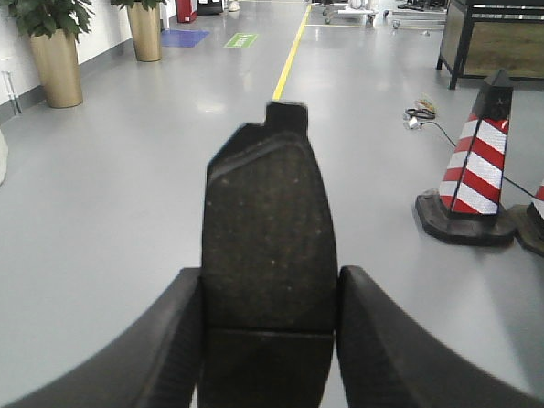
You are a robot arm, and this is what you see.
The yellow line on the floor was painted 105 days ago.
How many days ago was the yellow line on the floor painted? The yellow line was painted 105 days ago.
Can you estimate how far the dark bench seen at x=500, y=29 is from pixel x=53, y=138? 10.5 feet
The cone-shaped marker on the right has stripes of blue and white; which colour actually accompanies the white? Red
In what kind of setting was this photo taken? It was taken in an indoor space with a smooth grey floor.
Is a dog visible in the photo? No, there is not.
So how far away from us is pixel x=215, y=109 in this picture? 10.5 feet
